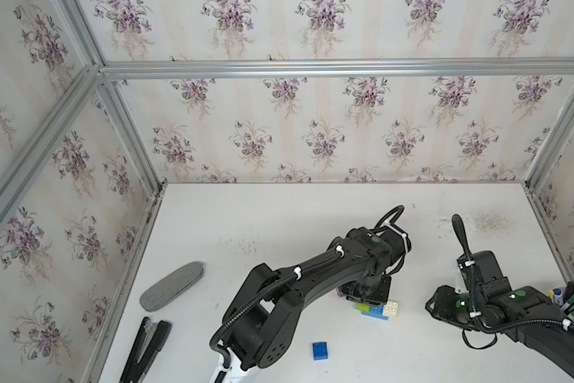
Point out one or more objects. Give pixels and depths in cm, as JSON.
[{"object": "dark blue square lego brick", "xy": [320, 348], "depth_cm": 87.7}, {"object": "black stapler", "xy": [152, 337], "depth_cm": 88.0}, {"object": "grey fabric pencil case", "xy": [165, 289], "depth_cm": 94.6}]
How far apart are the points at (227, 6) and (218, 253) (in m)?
0.593
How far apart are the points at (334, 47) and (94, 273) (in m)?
0.801
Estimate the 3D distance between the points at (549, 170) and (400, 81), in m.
0.542
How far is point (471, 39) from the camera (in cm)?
94.5
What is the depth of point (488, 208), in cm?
116.3
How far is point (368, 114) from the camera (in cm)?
109.9
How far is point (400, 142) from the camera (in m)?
1.160
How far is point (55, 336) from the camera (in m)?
0.826
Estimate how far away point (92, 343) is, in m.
0.940
